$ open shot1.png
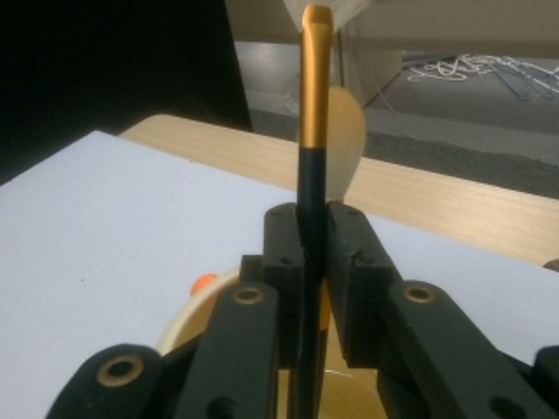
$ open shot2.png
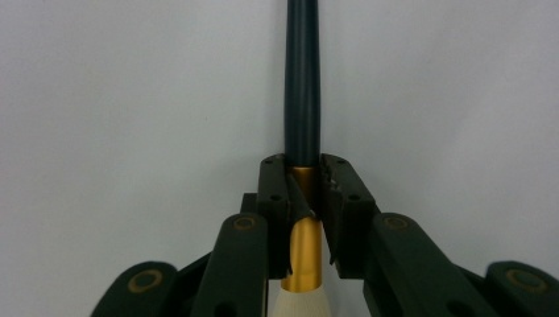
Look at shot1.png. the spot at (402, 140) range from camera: 1.51 m
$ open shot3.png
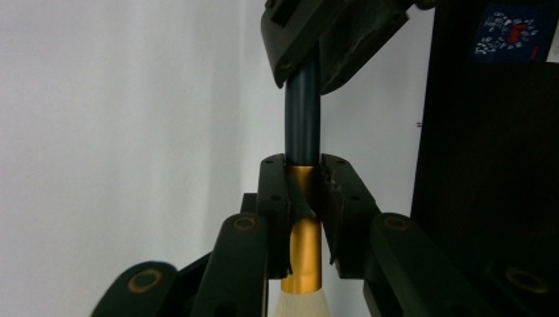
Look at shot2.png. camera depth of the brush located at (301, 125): 0.09 m
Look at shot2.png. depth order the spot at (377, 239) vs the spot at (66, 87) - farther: the spot at (66, 87)
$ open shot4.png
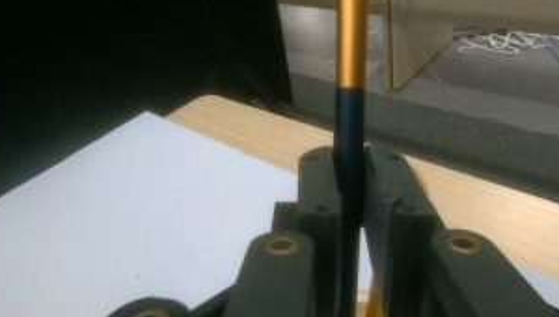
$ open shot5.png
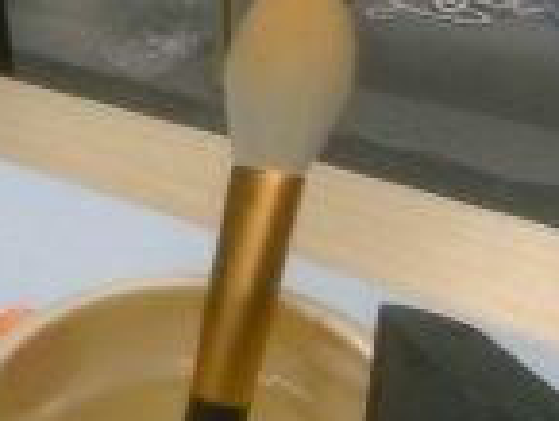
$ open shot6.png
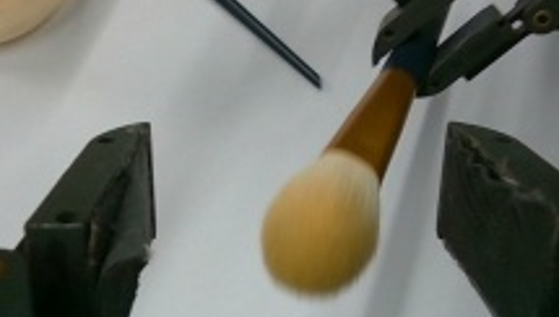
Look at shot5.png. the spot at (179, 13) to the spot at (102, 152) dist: 1.63 m
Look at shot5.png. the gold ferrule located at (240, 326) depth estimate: 0.11 m
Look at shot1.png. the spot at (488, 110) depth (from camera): 1.58 m
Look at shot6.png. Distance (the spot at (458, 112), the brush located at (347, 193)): 0.19 m
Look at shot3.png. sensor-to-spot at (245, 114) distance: 0.16 m
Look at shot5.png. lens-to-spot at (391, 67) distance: 1.88 m
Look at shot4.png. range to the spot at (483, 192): 0.36 m
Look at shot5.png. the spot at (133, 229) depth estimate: 0.35 m
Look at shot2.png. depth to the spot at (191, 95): 0.10 m
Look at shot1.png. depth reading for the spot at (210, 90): 1.29 m
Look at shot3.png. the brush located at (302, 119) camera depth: 0.09 m
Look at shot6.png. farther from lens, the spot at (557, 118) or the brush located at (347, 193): the spot at (557, 118)
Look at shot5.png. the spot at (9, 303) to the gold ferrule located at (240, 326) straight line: 0.22 m
